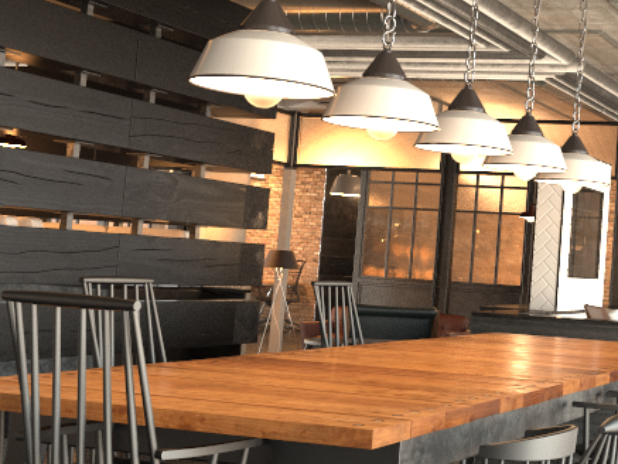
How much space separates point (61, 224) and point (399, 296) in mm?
7576

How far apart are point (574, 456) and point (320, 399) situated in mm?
4561

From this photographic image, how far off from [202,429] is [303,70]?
0.89 metres

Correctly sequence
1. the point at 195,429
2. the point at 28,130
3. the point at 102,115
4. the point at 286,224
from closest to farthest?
the point at 195,429, the point at 28,130, the point at 102,115, the point at 286,224

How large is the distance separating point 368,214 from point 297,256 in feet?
15.9

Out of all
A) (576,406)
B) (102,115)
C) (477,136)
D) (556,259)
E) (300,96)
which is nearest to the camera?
(300,96)

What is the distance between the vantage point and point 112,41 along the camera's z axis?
7.02 meters

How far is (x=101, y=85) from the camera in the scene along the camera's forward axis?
887cm

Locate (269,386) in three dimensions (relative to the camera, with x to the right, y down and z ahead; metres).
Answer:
(-0.09, 0.41, 3.26)

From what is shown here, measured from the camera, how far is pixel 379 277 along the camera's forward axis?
1429 centimetres

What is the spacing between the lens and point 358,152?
13.3 metres

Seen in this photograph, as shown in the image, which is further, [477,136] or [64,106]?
[64,106]

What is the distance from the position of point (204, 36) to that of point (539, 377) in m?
4.49

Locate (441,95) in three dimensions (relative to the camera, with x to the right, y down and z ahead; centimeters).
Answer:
(154, -159, 1382)

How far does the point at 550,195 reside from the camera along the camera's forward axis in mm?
9080

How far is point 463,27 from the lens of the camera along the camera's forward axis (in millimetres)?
8018

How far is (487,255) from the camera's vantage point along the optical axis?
1365 cm

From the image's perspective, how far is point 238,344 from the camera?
8.39m

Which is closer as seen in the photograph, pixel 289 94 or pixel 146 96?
pixel 289 94

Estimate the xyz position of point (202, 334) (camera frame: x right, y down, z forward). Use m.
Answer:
(-0.62, 0.64, 7.93)

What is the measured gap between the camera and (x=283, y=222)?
1371cm

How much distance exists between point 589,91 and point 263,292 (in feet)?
33.6

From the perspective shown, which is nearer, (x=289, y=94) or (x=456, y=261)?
(x=289, y=94)
